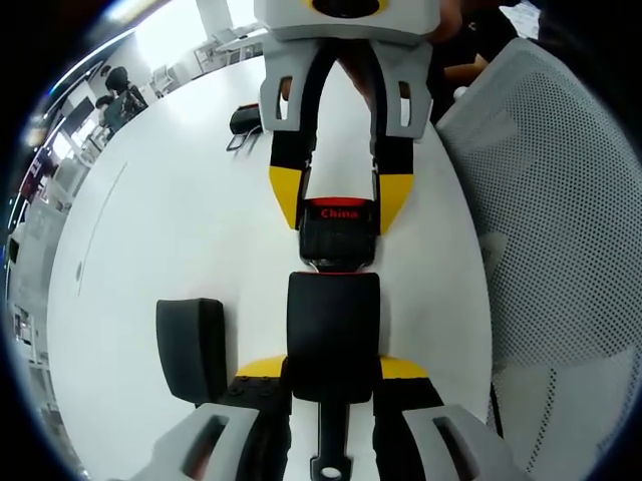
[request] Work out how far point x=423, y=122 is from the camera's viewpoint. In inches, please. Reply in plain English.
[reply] It's roughly 3.8 in from the lens.
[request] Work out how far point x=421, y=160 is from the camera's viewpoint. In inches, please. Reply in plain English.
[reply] It's roughly 7.0 in from the lens.
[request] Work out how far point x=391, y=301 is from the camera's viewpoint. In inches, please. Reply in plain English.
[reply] It's roughly 5.4 in from the lens.
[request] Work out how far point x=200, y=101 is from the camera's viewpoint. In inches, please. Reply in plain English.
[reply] It's roughly 11.5 in from the lens.
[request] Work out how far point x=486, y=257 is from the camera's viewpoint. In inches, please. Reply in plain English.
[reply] It's roughly 6.2 in from the lens.
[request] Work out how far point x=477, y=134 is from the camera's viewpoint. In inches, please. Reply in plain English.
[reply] It's roughly 6.0 in from the lens.
